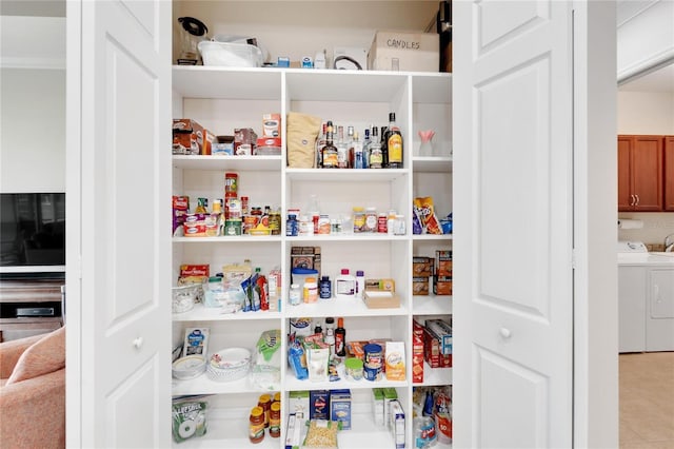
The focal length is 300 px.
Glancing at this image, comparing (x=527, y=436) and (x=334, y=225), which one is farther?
(x=334, y=225)

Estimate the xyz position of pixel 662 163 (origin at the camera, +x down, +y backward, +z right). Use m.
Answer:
(-0.65, -3.23, 3.52)

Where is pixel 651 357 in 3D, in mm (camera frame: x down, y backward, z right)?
(1260, -2832, 2973)

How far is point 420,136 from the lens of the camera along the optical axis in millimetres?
1721

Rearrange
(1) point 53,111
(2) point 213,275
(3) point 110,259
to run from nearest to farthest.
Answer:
(3) point 110,259 → (2) point 213,275 → (1) point 53,111

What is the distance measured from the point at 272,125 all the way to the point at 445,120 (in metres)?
1.09

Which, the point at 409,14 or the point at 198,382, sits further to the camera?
the point at 409,14

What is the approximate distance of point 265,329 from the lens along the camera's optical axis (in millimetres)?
1830

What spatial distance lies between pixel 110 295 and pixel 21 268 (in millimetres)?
1918

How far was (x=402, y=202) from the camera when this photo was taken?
1597 millimetres

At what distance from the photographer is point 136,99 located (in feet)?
3.30

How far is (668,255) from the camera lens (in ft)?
10.2

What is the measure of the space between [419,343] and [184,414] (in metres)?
1.30

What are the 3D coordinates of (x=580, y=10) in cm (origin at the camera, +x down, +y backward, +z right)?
(-63, -89, 72)

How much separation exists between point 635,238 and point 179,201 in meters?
4.55

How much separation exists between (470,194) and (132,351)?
133 centimetres

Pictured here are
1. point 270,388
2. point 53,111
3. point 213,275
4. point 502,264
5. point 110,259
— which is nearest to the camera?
point 110,259

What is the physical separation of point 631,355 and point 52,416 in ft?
14.3

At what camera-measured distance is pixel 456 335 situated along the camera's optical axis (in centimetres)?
130

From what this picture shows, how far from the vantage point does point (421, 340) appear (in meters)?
1.55

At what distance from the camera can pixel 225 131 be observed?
5.92 ft

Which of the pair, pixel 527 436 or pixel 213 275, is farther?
pixel 213 275

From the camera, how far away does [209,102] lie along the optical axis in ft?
5.88
